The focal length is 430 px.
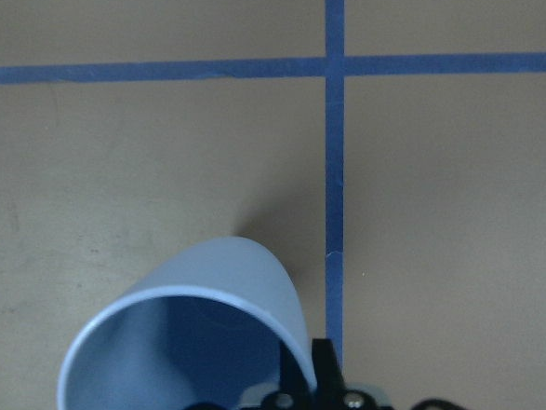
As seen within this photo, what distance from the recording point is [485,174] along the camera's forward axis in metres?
0.23

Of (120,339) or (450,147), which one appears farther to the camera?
(450,147)

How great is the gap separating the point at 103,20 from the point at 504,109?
0.22 meters

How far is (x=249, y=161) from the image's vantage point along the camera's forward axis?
0.796ft

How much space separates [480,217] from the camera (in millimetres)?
236

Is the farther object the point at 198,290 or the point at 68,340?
the point at 68,340

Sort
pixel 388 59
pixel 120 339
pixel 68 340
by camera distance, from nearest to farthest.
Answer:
1. pixel 120 339
2. pixel 388 59
3. pixel 68 340

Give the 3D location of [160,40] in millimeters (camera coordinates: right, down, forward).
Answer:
(-61, -89, 236)

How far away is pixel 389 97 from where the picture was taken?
22.9 cm

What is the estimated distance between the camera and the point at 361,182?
23.9 centimetres

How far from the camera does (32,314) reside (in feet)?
0.90

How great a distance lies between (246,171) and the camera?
24.4 cm

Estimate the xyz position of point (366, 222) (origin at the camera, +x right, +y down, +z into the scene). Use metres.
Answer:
(0.052, 0.010, 0.242)

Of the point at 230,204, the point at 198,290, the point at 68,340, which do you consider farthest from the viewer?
the point at 68,340

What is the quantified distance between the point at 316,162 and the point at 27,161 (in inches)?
6.70

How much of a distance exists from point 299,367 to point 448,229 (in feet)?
0.48

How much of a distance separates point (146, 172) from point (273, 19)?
110 millimetres

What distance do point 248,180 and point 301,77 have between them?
0.06 meters

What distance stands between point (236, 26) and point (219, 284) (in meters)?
0.15

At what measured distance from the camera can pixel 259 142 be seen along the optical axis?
0.24 metres

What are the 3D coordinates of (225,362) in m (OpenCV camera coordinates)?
(-0.024, 0.080, 0.219)

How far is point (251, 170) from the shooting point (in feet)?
0.80

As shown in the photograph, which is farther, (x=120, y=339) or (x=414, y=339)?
(x=414, y=339)
